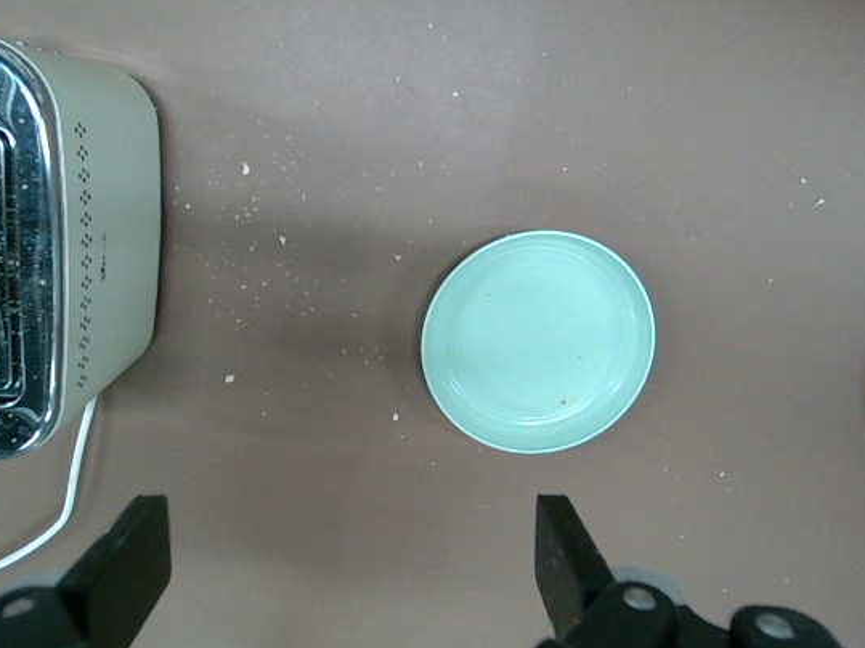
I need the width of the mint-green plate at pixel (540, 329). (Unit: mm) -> Roughly 198 mm.
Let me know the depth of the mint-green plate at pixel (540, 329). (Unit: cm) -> Roughly 53.9 cm.
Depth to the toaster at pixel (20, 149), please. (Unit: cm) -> Roughly 32.7 cm.
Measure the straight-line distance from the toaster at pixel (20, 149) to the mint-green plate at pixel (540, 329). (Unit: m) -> Roughly 0.404 m.
